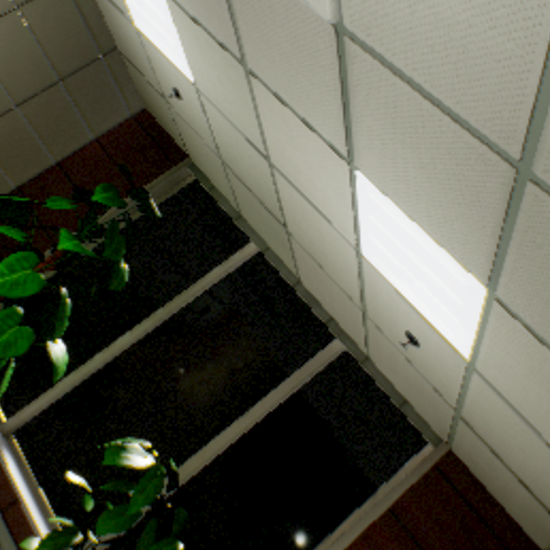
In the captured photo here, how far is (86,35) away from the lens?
6.77 metres

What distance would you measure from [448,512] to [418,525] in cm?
26

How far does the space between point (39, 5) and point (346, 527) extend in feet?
17.6

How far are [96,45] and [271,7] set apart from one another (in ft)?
14.2

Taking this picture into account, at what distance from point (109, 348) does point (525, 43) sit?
5.64 metres

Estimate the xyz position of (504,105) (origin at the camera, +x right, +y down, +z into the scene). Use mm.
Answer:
(756, -565, 2146)

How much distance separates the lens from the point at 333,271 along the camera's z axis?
5389mm

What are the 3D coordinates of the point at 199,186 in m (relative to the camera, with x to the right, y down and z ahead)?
(-0.83, -1.03, 7.61)

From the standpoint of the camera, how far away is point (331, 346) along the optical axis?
6.51 metres

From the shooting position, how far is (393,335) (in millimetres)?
5103

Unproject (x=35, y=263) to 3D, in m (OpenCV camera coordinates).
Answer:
(-2.02, -0.15, 5.96)

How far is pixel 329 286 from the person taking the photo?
5828mm

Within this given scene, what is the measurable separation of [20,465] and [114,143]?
136 inches

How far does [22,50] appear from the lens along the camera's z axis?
648 cm

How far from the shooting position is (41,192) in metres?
7.66

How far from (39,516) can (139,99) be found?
4378mm

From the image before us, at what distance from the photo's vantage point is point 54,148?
7.62 m

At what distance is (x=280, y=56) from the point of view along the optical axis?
137 inches
